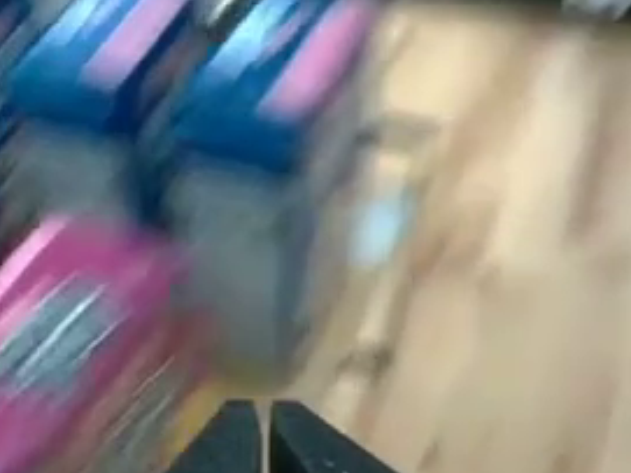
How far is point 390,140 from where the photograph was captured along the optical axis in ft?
2.055

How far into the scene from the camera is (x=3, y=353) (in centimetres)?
14.6

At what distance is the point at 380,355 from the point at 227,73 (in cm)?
29.5

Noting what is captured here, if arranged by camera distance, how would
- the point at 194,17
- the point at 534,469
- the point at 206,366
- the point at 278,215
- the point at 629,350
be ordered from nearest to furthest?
the point at 206,366
the point at 278,215
the point at 194,17
the point at 534,469
the point at 629,350

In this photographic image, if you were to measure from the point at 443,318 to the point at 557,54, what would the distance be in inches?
12.45

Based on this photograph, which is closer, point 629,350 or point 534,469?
point 534,469

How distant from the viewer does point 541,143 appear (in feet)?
2.050

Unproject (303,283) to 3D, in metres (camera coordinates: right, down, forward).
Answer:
(-0.005, 0.016, 0.261)

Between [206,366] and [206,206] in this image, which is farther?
[206,206]

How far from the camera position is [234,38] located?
23.2 centimetres

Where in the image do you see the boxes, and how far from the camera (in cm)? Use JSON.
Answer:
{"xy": [26, 376], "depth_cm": 14.4}

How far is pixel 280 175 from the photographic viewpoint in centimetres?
21.8

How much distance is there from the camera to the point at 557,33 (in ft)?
2.393

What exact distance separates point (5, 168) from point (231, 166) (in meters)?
0.121

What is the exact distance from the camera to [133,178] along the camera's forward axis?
0.240m

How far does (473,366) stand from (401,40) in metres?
0.356

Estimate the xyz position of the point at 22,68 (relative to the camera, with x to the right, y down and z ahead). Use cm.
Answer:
(-9.0, -5.2, 22.5)

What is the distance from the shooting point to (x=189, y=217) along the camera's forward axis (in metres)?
0.245
